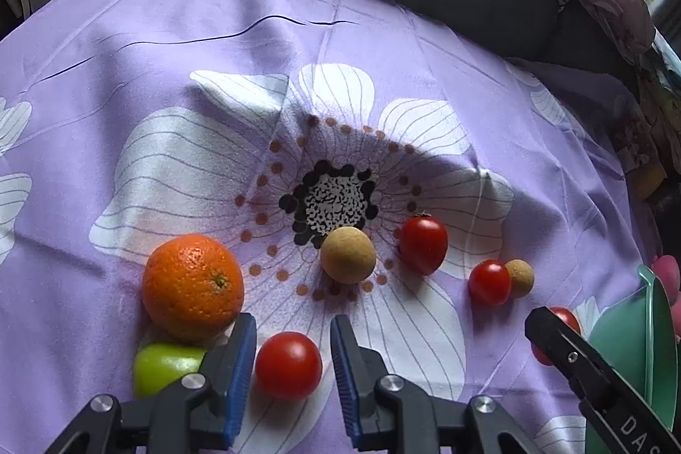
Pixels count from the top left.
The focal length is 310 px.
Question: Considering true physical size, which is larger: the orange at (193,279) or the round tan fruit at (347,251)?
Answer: the orange

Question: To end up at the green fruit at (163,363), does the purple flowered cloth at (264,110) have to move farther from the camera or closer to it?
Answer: closer

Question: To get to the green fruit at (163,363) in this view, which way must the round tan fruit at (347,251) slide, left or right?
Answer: left

